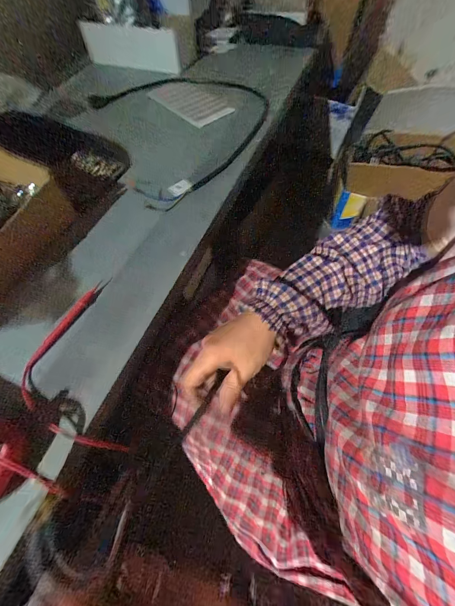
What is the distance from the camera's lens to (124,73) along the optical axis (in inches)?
32.81

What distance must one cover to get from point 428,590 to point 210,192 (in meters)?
0.530

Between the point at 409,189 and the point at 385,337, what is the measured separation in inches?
41.31

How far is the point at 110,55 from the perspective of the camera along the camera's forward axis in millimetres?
794

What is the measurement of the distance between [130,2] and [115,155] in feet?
1.905

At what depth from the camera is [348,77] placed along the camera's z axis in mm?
907

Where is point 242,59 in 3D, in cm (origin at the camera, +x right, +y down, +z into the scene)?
(5.3, -84.8, 91.6)

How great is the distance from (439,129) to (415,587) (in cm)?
115.4

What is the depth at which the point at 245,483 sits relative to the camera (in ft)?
1.223

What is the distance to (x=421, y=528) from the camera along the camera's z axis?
0.145 metres

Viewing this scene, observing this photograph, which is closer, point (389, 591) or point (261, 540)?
point (389, 591)

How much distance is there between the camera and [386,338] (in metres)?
0.223

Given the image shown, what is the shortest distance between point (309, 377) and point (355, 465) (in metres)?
0.173

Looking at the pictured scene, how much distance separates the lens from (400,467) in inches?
6.53

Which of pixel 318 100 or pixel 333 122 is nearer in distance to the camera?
pixel 318 100

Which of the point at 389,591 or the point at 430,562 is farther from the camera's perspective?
the point at 389,591

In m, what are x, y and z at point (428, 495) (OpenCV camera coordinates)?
(0.112, 0.108, 0.147)

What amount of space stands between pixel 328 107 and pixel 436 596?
1.225m

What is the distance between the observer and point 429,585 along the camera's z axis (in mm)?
144

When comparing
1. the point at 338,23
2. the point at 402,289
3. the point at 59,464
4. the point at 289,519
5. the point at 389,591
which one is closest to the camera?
the point at 389,591

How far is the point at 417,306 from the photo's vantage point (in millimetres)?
202

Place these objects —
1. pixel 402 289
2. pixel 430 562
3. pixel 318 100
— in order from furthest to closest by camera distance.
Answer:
pixel 318 100
pixel 402 289
pixel 430 562

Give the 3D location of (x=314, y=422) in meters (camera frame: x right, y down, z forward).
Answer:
(0.109, 0.151, 0.332)
